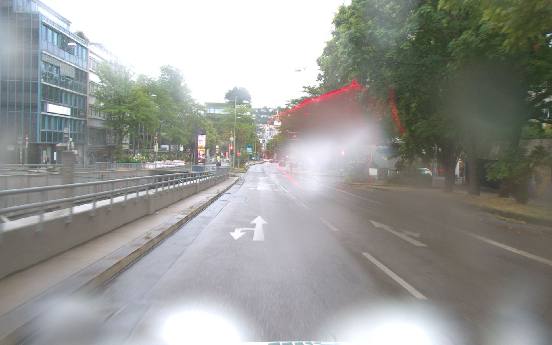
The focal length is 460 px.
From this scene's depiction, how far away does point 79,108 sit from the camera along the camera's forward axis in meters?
60.4

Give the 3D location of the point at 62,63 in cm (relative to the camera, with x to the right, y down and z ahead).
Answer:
(-2545, -1184, 5411)

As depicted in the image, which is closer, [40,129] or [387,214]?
[387,214]

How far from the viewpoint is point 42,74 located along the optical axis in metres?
48.9

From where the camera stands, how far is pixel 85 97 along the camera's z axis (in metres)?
62.8

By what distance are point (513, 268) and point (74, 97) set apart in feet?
197

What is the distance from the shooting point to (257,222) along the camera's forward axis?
480 inches

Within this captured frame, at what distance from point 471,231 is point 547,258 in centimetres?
349

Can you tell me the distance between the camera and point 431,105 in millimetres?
28243

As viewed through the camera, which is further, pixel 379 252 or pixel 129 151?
pixel 129 151

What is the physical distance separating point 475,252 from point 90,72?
213 ft

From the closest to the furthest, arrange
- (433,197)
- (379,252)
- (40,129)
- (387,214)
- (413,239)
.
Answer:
(379,252), (413,239), (387,214), (433,197), (40,129)

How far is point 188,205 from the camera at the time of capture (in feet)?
49.4

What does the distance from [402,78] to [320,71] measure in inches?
1047

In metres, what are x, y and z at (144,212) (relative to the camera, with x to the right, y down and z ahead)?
(-3.51, 1.04, 11.98)

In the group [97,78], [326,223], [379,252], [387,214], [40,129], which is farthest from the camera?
[97,78]

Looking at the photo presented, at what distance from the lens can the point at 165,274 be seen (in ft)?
20.6

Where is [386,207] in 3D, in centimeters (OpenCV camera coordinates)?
(419, 142, 1836)

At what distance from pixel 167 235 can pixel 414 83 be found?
735 inches

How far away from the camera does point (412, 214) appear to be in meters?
16.0

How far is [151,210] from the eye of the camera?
12.5m

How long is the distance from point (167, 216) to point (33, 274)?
6.13 m

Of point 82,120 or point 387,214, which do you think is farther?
point 82,120
